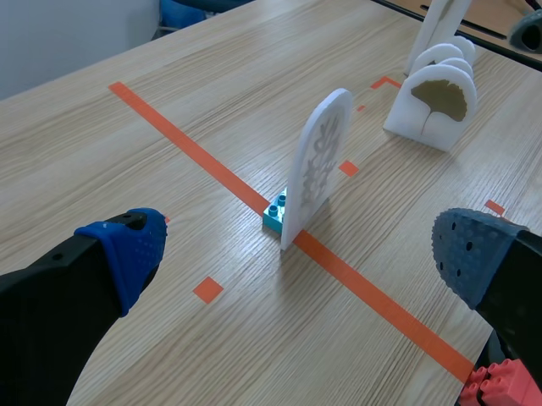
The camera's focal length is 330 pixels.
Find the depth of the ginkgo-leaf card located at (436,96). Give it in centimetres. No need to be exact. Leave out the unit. 39
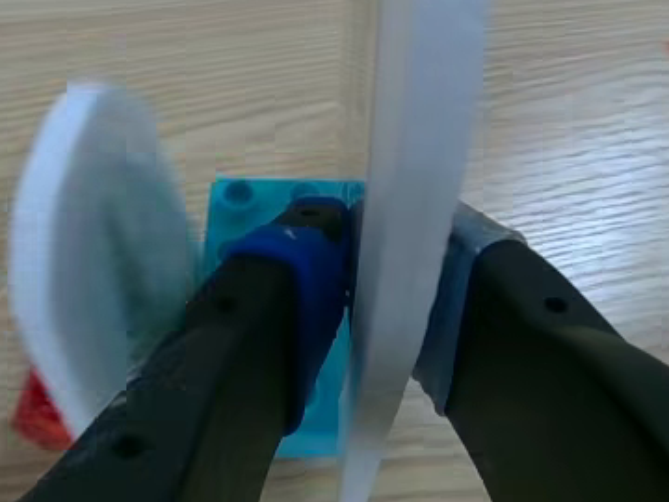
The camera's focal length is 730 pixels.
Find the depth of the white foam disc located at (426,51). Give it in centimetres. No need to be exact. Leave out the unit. 8
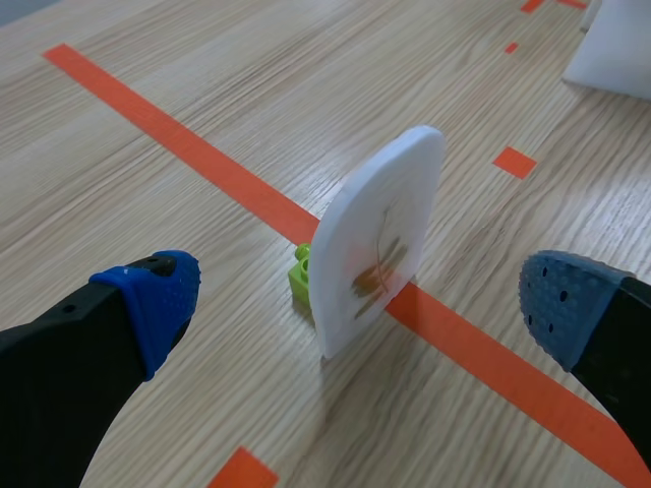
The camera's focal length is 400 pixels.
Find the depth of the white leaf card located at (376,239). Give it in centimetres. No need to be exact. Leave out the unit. 13
